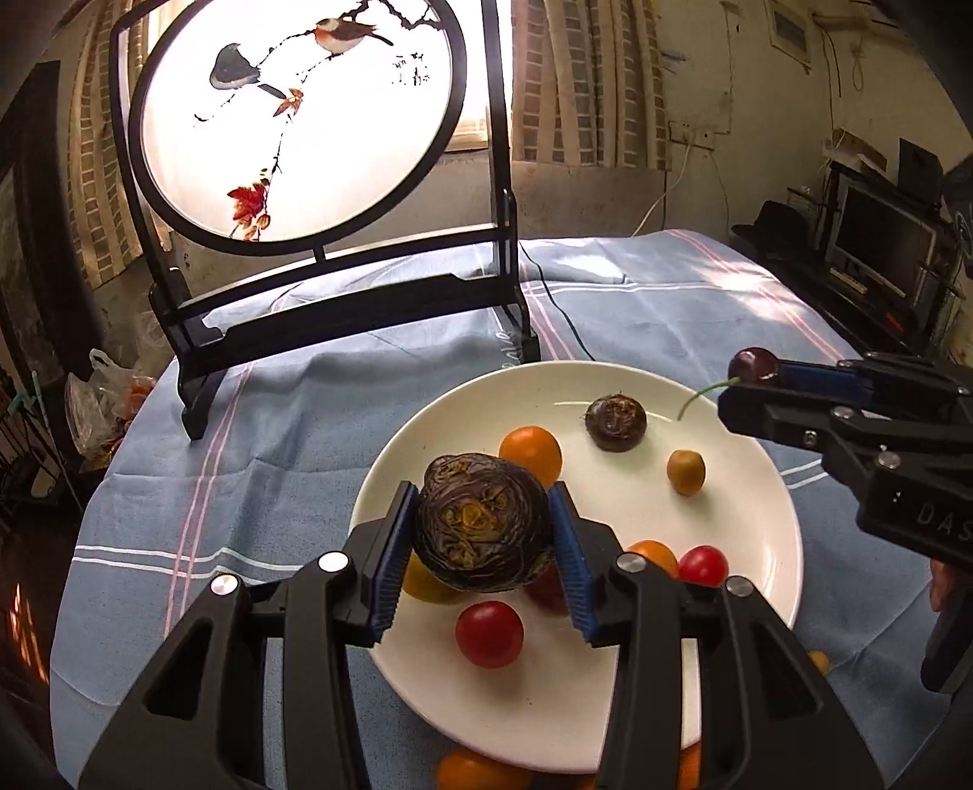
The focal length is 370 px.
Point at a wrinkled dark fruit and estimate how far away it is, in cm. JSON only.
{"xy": [484, 536], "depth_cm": 9.5}
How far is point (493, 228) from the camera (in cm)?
31.2
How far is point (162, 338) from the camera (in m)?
0.732
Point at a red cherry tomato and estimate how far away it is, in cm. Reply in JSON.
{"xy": [488, 629], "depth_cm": 13.9}
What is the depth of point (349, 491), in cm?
24.2
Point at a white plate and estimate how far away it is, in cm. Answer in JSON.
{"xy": [539, 711], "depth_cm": 12.5}
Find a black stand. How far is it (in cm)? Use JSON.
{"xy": [204, 349], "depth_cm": 31.4}
